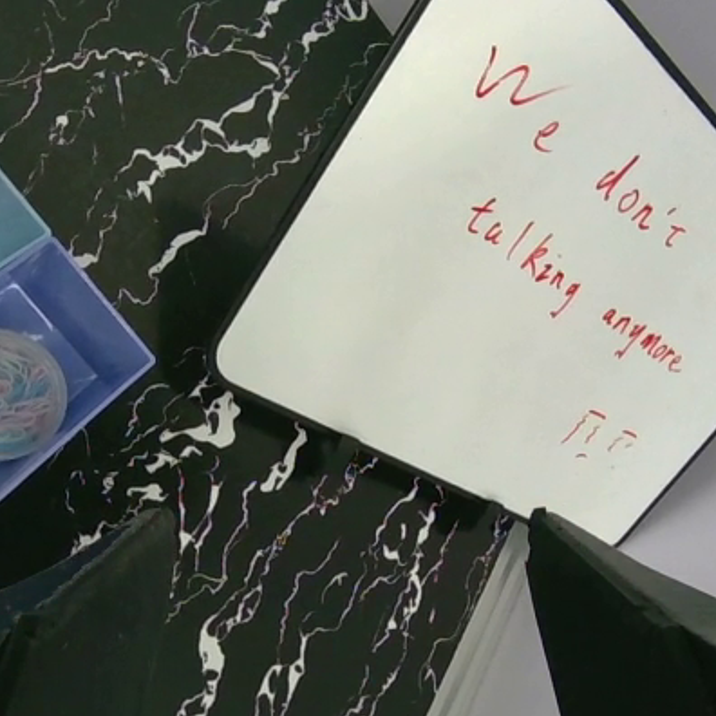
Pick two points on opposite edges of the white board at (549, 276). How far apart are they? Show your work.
Real size ≈ 29.1 cm
Edges: (428, 475), (671, 78)
Size in the image = sqrt((671 - 428)^2 + (475 - 78)^2) = 465 px
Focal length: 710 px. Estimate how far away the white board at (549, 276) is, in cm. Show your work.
Distance from the camera = focal length * real size / size in the image = 710 * 29.1 / 465 = 44.4 cm
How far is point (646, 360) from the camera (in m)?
0.53
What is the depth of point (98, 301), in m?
0.33
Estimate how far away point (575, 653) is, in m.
0.12
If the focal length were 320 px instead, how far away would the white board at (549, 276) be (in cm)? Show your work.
Distance from the camera = focal length * real size / size in the image = 320 * 29.1 / 465 = 20.0 cm
